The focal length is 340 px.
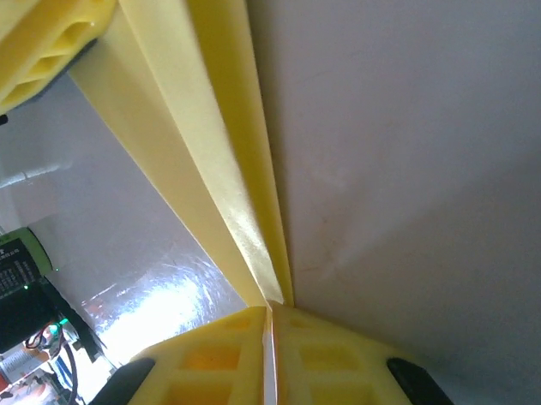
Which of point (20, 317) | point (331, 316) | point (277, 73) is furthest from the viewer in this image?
point (20, 317)

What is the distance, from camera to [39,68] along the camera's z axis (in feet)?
0.26

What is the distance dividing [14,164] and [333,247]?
0.843 ft

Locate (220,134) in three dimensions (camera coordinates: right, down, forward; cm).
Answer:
(-1.1, -1.5, 7.3)

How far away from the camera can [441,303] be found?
2.39 inches

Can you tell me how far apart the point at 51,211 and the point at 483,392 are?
0.25 meters

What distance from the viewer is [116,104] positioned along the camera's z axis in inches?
3.95

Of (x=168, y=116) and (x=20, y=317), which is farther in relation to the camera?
(x=20, y=317)

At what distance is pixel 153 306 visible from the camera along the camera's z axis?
0.17 m

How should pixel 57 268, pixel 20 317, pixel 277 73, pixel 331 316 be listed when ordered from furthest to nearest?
1. pixel 20 317
2. pixel 57 268
3. pixel 331 316
4. pixel 277 73

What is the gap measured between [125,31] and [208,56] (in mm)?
32

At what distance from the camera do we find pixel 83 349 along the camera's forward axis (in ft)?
1.17

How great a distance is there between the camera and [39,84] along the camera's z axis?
3.46 inches

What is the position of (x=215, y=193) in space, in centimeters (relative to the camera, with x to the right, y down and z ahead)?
(-1.4, -0.2, 8.4)

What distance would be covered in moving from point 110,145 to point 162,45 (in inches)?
2.49

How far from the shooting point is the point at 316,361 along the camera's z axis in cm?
7.2

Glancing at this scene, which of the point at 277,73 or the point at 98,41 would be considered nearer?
the point at 277,73

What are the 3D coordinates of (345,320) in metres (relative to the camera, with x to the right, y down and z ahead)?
(0.018, 0.028, 0.080)

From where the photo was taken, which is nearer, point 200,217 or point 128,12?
point 128,12

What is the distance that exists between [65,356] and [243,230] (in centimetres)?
42.0

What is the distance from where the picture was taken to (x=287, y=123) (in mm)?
65

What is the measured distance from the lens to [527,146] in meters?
0.04

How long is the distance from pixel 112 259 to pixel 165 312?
0.04 m
